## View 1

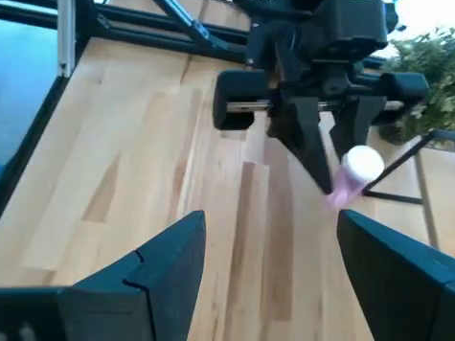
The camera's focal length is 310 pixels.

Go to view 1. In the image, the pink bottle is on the right.
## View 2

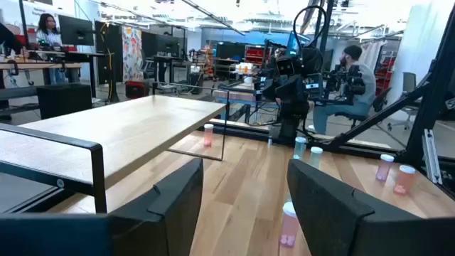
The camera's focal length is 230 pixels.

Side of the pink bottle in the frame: right.
